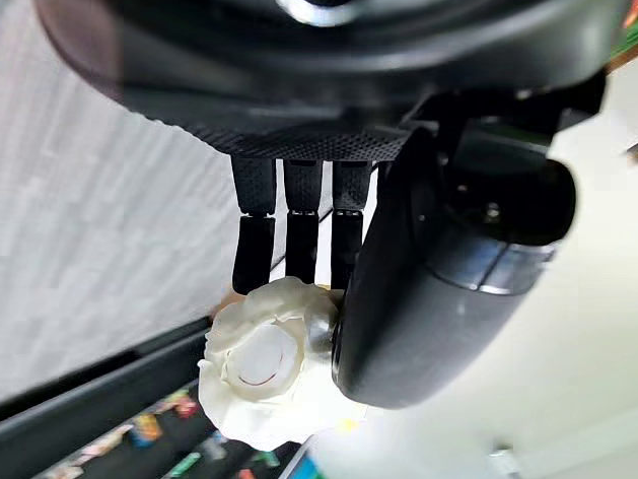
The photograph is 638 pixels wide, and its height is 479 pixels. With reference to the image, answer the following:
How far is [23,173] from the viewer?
0.90 meters

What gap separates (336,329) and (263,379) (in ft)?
0.09

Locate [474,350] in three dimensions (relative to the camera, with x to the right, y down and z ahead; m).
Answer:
(0.032, 0.023, 0.061)

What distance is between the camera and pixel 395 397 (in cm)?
7.5

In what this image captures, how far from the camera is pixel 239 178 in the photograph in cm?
12.8

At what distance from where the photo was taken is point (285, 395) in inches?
3.46

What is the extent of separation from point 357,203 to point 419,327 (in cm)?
8.7

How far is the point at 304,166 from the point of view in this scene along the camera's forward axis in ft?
0.43

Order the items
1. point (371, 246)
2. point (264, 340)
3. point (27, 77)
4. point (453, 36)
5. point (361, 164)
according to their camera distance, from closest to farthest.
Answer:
point (453, 36)
point (371, 246)
point (264, 340)
point (361, 164)
point (27, 77)

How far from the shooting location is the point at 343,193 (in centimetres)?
13.6

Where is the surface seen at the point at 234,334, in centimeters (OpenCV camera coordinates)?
(-2.5, 2.9, 9.4)

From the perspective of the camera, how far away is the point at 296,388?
87 millimetres

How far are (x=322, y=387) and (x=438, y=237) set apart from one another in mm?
59

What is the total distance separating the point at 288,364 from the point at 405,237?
0.174 feet

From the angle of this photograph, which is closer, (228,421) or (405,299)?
(405,299)

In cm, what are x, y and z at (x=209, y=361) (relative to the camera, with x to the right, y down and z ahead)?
(-3.4, 3.8, 9.7)

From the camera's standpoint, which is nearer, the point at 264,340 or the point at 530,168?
the point at 530,168

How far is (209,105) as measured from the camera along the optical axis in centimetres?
5.4

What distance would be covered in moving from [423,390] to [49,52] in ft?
3.36

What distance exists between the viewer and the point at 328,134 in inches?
2.57

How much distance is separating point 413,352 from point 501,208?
0.03 metres

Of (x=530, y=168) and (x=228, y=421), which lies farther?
(x=228, y=421)

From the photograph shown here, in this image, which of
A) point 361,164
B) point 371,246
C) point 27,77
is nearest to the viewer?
point 371,246
